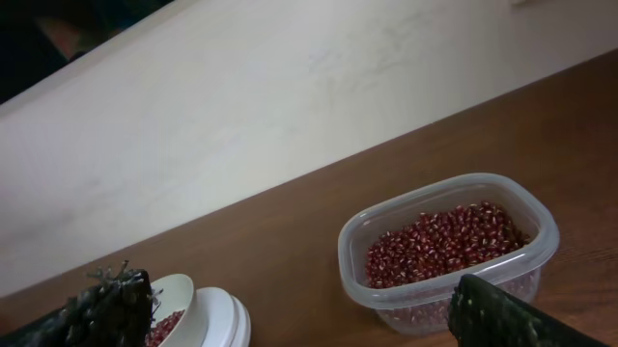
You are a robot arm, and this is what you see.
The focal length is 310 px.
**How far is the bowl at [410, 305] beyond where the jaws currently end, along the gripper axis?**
about 8.8 centimetres

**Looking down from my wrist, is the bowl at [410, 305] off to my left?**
no

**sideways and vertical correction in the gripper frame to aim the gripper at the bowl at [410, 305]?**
right 7.2 centimetres; down 10.3 centimetres

